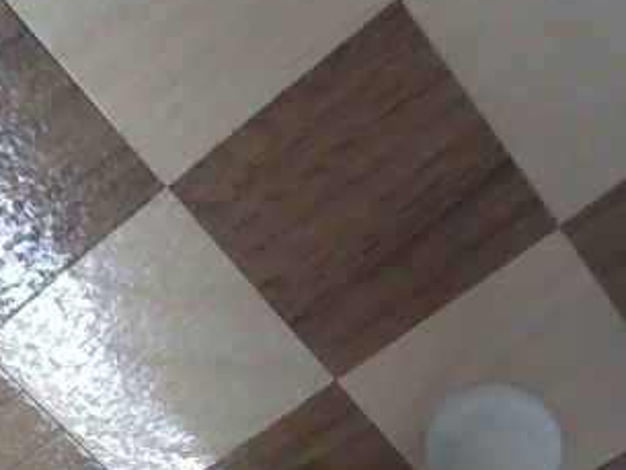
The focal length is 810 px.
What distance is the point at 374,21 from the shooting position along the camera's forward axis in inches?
3.27

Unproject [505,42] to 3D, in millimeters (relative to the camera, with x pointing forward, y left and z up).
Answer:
(84, -19, 19)

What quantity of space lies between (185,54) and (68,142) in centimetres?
1.6

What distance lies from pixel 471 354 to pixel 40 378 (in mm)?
51

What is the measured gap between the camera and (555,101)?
0.280 ft

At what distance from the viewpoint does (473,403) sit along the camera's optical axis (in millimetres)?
93

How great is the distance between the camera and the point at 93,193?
0.289 ft

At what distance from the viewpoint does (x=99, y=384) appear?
9.5cm

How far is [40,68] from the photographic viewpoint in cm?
8.4

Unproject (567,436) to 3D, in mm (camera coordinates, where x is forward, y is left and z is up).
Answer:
(97, -31, -25)

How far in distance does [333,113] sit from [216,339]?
1.14 inches

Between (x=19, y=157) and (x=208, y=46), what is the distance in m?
0.024

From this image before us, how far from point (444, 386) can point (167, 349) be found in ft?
0.109

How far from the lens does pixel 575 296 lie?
9.1 centimetres

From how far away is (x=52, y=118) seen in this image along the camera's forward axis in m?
0.086

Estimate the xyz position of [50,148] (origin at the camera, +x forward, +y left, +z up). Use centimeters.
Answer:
(8.7, 2.8, 0.9)

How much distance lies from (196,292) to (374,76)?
3.1 centimetres

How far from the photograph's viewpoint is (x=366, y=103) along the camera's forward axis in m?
0.085
